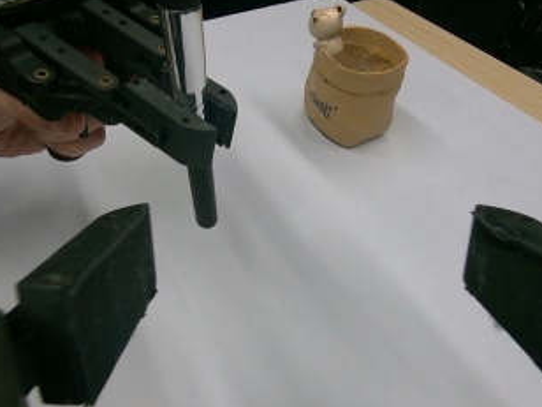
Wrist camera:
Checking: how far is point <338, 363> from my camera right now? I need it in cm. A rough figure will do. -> ~22 centimeters
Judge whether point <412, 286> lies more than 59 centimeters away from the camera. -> no
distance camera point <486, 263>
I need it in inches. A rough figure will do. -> ~3 inches
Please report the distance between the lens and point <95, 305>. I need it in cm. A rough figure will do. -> ~7 centimeters
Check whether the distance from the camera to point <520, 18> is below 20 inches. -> no
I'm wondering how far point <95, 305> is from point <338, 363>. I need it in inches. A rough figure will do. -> ~7 inches
